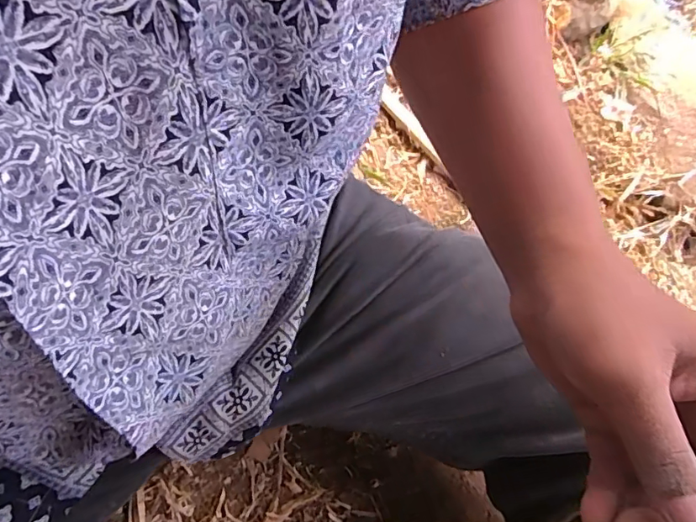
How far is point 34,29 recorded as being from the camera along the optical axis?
0.15m

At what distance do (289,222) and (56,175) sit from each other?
109mm

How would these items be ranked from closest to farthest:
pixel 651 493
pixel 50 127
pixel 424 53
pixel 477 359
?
pixel 50 127, pixel 651 493, pixel 424 53, pixel 477 359

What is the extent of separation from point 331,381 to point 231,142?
0.22m

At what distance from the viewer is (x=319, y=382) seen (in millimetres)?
384

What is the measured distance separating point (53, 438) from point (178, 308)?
0.10 m

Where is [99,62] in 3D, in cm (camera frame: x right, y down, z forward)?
(-8.1, -6.5, 16.9)

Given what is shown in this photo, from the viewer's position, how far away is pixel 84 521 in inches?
13.32

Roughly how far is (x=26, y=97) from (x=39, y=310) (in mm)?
72

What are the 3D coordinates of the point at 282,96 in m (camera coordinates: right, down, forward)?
(-0.026, -0.066, 0.209)

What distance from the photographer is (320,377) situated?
1.255 feet

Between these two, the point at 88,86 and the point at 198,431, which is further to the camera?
the point at 198,431

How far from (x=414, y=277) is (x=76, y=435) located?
0.798 ft

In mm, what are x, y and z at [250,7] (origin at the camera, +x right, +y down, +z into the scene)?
(-33, -85, 177)

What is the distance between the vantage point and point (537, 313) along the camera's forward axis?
0.25 meters

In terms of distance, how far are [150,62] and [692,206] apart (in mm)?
861

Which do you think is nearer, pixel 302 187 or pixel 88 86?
pixel 88 86

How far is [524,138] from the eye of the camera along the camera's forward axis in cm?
26.9

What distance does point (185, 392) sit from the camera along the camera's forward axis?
258 millimetres

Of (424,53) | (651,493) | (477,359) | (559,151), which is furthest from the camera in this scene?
(477,359)

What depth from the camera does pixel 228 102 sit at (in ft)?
0.66

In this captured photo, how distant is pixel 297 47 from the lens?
0.19 meters

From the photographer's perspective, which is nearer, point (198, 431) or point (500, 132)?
point (500, 132)
